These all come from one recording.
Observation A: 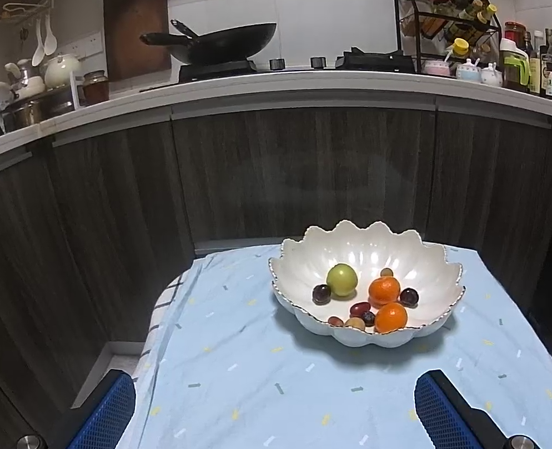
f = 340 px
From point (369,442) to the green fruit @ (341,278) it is 249 millimetres.
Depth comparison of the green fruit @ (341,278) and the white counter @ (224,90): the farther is the white counter.
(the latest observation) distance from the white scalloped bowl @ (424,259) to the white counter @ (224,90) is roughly 510 millimetres
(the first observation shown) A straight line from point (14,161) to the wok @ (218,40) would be 603 millimetres long.
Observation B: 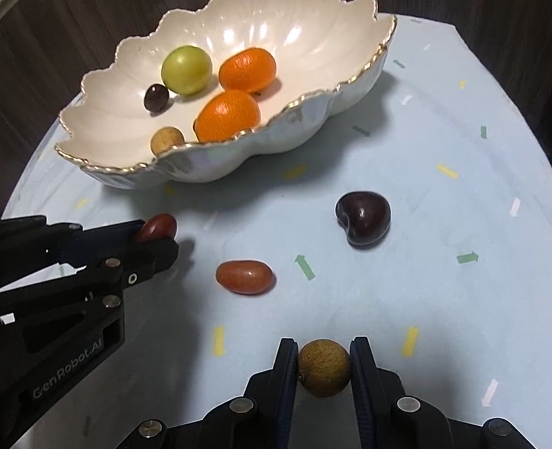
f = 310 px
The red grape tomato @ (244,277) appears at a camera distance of 155 millimetres.
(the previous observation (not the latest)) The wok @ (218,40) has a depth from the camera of 824 millimetres.
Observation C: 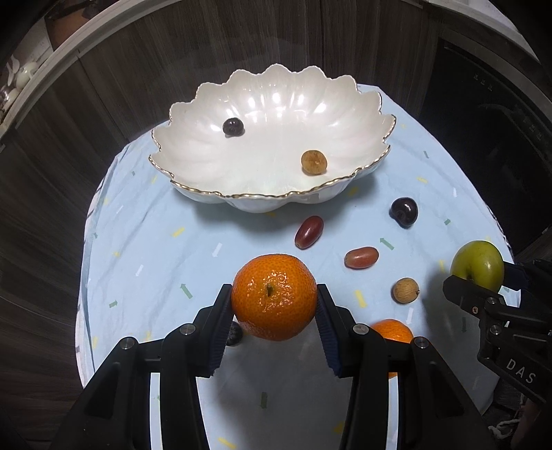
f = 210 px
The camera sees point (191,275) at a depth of 190 millimetres.
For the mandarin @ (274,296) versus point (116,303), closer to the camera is the mandarin @ (274,296).
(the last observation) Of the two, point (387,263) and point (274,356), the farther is point (387,263).
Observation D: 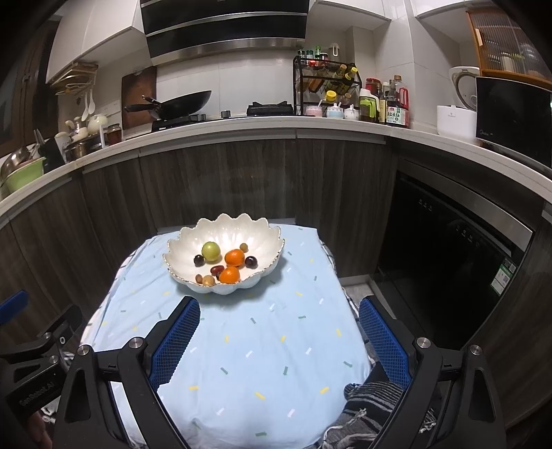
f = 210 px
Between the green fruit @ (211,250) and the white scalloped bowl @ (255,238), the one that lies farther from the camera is the white scalloped bowl.
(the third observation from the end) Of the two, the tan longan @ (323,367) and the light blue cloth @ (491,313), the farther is the light blue cloth.
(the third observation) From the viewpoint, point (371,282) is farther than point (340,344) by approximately 99 millimetres.
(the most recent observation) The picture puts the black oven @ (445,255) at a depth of 503 millimetres.
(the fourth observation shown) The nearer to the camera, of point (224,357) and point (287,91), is point (224,357).
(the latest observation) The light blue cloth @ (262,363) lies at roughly 293 millimetres from the camera.
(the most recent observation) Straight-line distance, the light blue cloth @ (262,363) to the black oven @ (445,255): 590 millimetres.
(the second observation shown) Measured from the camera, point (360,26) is 219 millimetres away.
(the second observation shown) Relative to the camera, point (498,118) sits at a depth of 187 millimetres.
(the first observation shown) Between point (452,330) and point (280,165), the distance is 502 millimetres.
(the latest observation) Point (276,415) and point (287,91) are 1374 millimetres apart.
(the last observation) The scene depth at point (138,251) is 558 millimetres.
